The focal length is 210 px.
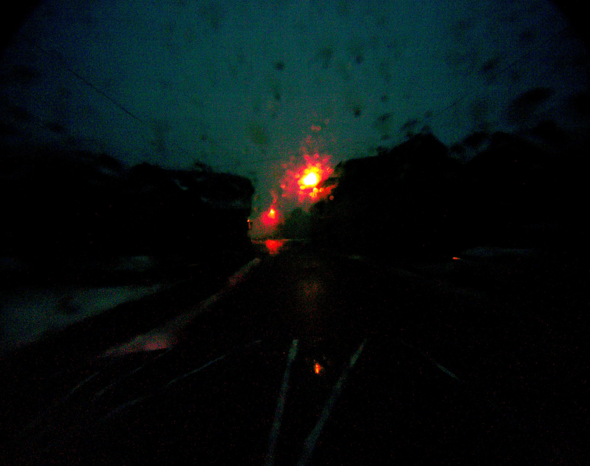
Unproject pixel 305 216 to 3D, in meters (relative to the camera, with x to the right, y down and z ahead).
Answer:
(3.34, -6.72, 72.83)

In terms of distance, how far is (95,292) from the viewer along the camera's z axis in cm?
538

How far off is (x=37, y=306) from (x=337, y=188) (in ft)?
88.2

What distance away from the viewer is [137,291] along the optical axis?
5.64 metres

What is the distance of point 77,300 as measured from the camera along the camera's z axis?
484cm

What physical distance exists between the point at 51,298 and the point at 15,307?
1.88 ft

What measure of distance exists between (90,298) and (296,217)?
66.7m

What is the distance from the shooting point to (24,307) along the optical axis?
4.30 metres

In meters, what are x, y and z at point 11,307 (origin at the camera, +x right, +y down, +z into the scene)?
(-5.92, 1.50, 4.31)

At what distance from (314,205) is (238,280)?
2632 cm

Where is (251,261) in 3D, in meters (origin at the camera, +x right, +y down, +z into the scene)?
(-2.78, 1.65, 12.96)

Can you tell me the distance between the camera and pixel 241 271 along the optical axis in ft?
30.2

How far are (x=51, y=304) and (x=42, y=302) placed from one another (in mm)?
227

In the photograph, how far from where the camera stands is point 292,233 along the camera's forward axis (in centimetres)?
7140

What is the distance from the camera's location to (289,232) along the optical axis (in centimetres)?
7102

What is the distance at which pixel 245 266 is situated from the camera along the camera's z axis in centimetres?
1052

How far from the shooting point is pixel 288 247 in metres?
26.9
